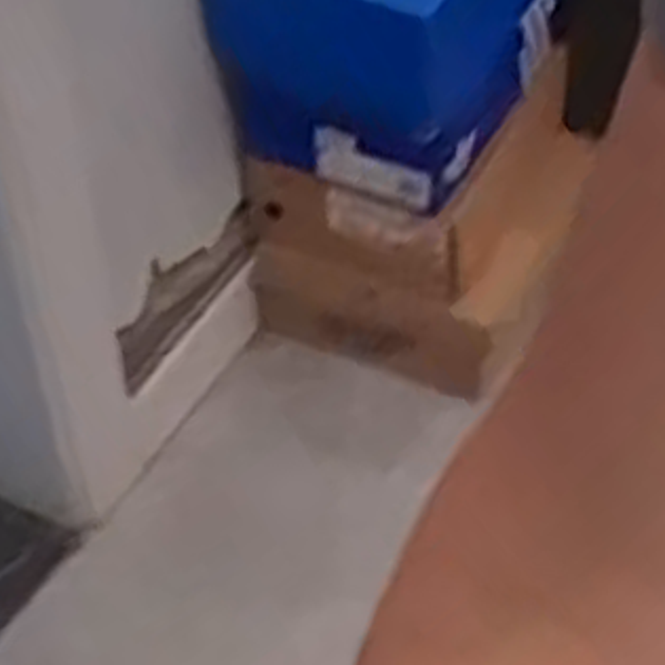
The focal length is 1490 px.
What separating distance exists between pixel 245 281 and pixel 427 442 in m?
0.23

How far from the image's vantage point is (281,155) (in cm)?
132.2

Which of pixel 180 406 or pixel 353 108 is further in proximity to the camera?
pixel 180 406

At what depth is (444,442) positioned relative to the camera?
1.36 m

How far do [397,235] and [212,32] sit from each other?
0.24m

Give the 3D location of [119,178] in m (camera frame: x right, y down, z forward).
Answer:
(-0.173, -0.126, 1.236)

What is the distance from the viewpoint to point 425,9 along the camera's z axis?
1.13 meters

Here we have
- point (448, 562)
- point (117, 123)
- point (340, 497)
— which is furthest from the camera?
point (340, 497)

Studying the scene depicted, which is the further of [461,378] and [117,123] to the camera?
[461,378]

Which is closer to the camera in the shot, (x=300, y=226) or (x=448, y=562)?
(x=448, y=562)

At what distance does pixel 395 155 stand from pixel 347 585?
37.3 cm

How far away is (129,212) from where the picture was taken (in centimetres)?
126.7

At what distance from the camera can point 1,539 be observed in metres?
1.30

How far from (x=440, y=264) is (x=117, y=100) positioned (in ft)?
1.03

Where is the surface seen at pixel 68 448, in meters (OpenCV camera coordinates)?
(-0.228, 0.101, 1.310)

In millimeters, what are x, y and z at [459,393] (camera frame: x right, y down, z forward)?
(117, 57, 1371)

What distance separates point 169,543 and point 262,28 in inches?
17.51

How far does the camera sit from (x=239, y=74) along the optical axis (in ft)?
4.19

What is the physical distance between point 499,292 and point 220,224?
0.851 ft

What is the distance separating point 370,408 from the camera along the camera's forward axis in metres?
1.38

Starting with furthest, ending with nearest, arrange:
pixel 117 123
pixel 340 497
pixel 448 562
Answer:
pixel 340 497 > pixel 117 123 > pixel 448 562

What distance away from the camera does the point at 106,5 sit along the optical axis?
44.99 inches

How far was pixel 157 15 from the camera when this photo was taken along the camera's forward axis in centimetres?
119.7
